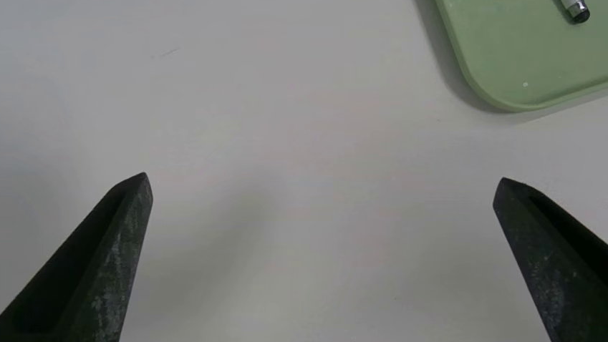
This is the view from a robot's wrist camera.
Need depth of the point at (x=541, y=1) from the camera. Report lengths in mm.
Somewhere near 270 millimetres.

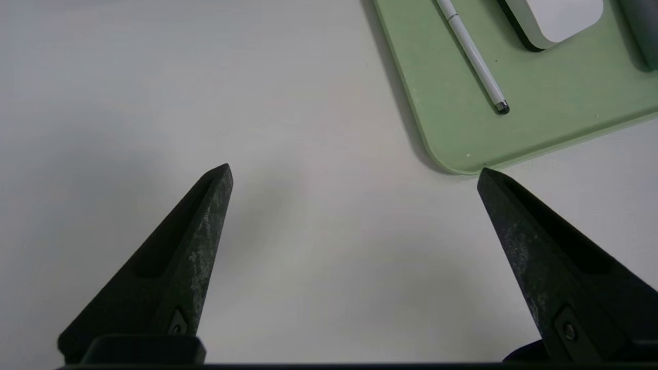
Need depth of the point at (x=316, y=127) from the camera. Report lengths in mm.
Somewhere near 266 millimetres.

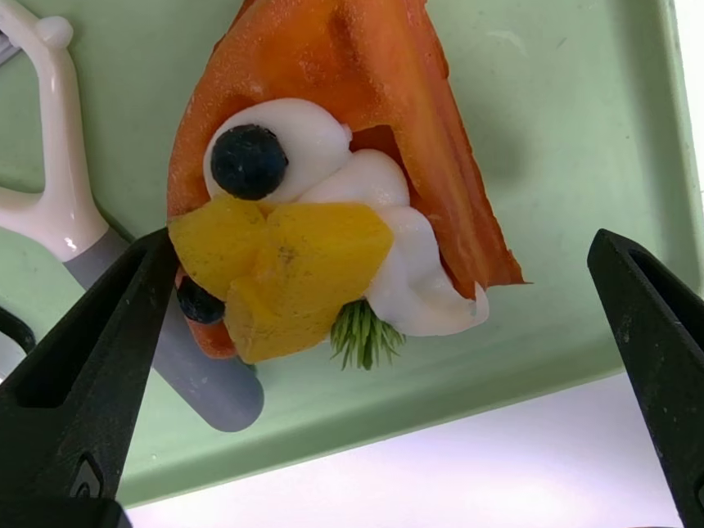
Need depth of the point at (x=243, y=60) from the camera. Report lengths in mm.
Somewhere near 92 millimetres.

